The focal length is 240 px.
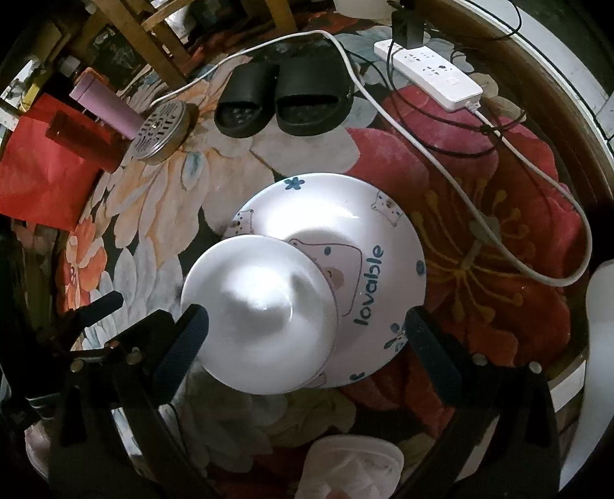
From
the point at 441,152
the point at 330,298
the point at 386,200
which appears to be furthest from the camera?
the point at 441,152

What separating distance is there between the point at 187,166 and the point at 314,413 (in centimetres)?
38.8

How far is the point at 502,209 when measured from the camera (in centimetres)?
20.8

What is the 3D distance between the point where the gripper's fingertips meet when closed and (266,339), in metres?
0.048

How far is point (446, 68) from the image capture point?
0.775 ft

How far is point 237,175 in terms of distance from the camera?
302 mm

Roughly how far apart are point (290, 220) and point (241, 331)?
11.6 centimetres

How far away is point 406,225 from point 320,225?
0.269 ft

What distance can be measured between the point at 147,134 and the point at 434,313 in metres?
0.528

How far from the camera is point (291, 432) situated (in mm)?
205

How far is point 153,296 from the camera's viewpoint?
29.6 cm

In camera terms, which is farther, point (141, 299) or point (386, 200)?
point (141, 299)

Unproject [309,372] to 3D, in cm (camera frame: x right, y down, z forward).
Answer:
(0.4, 8.2, 13.5)

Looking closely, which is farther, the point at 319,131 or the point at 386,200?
the point at 319,131

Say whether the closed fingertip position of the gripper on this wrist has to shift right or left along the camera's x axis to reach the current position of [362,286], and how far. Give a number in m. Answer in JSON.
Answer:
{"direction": "right", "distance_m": 0.051}

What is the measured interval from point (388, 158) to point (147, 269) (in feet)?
1.233

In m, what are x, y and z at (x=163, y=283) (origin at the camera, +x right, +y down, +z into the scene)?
(-0.202, 0.056, 0.296)

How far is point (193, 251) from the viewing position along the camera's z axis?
293mm

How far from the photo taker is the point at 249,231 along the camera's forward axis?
231 millimetres

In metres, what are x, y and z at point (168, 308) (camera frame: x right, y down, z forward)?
(-0.189, 0.089, 0.285)

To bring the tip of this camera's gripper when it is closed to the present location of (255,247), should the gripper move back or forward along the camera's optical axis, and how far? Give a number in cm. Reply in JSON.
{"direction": "forward", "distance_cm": 2.2}

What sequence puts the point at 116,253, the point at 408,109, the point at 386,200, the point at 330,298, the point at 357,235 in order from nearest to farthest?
1. the point at 330,298
2. the point at 386,200
3. the point at 357,235
4. the point at 408,109
5. the point at 116,253

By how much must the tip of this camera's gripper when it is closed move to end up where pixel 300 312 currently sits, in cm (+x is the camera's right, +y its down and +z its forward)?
(-0.3, 0.8, 2.2)

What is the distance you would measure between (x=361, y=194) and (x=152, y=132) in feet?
1.298

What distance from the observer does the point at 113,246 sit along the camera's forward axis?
0.348 meters

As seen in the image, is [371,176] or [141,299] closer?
[371,176]

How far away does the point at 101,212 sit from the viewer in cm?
39.0
